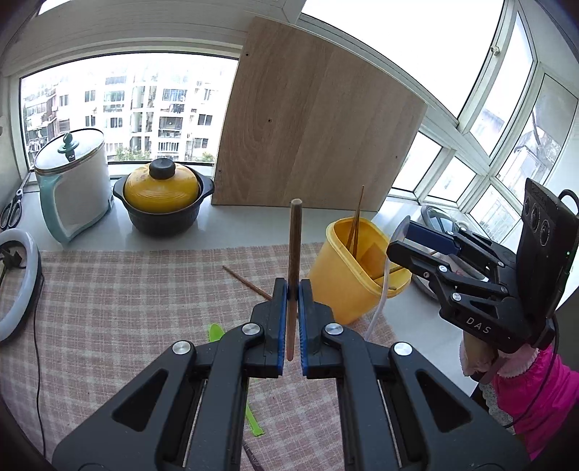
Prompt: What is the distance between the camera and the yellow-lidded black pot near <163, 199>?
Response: 0.324 meters.

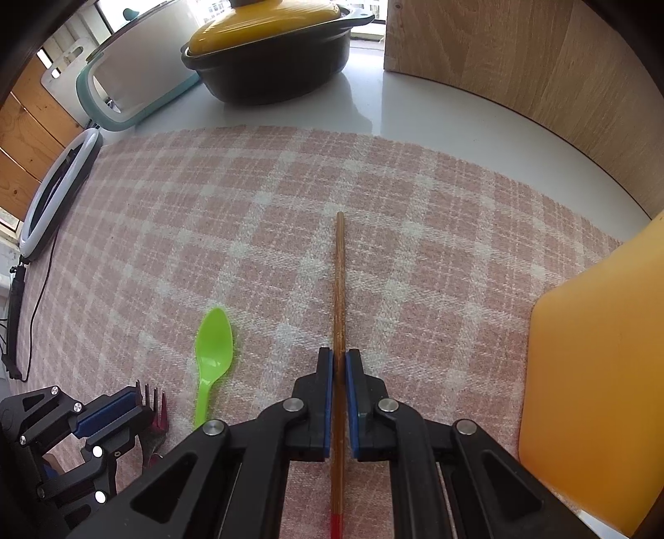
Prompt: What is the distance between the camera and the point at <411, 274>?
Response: 0.136 meters.

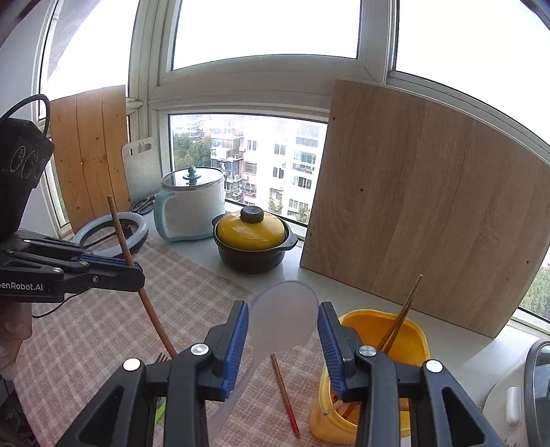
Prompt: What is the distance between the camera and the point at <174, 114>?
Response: 0.692 meters.

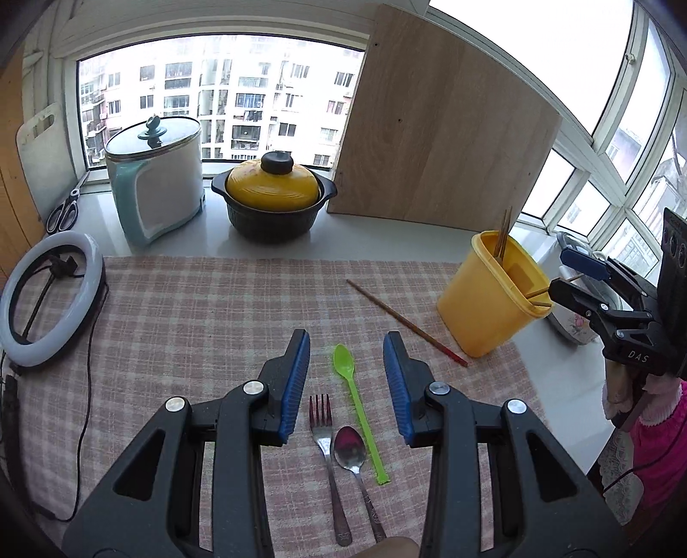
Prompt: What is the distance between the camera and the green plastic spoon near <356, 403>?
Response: 0.271 meters.

